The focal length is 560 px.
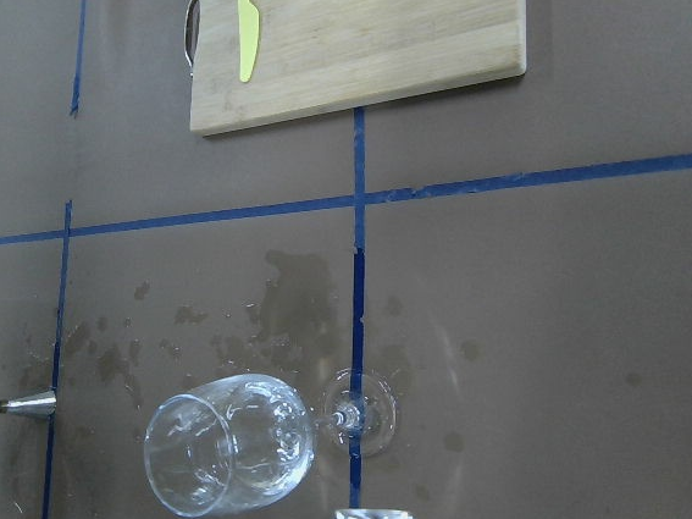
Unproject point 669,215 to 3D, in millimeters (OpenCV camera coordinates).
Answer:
(212, -29, 376)

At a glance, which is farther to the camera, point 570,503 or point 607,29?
point 607,29

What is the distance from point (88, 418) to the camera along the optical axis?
2.027 feet

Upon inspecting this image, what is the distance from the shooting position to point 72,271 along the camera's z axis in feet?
2.179

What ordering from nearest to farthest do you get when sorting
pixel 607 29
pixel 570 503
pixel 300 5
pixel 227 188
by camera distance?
pixel 570 503 → pixel 607 29 → pixel 300 5 → pixel 227 188

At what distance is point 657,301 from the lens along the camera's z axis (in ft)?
1.226

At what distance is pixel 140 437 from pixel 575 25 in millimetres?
544

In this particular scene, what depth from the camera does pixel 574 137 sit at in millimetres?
411

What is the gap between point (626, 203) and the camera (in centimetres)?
39.0

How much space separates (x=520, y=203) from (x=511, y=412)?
152 millimetres

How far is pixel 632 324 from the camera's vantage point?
37.9 centimetres

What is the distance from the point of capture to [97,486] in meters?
0.598

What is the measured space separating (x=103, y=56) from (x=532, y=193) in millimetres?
547

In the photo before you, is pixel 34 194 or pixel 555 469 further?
pixel 34 194

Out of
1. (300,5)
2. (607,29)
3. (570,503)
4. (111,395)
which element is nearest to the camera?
(570,503)

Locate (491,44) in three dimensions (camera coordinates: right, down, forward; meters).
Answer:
(0.110, -0.163, 0.432)

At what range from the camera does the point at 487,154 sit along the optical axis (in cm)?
44.0

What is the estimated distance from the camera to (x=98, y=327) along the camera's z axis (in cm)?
62.9

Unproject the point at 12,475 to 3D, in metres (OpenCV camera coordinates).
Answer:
(-0.405, 0.263, 0.671)

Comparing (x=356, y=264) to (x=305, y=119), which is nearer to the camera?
(x=356, y=264)

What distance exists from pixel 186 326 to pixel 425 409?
0.262 metres

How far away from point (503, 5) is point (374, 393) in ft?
1.039

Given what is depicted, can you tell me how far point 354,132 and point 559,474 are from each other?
314 mm
